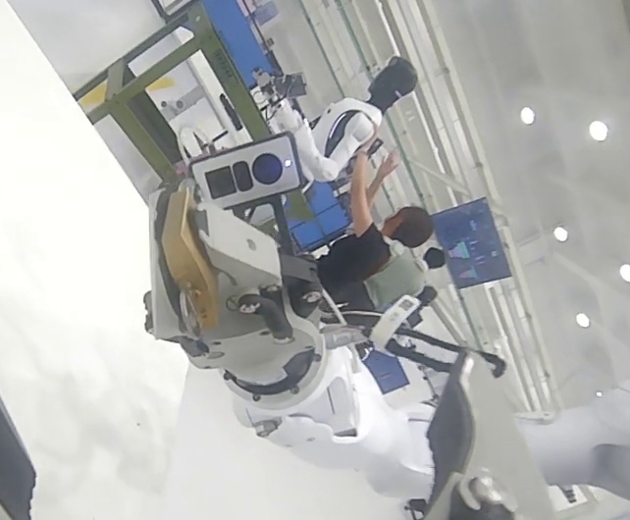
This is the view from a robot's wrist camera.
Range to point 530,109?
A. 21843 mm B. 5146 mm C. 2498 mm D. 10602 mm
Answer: B
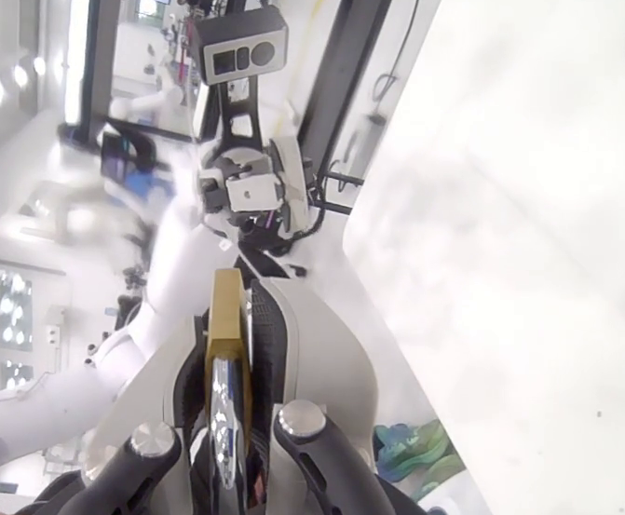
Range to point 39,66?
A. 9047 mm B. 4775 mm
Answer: B
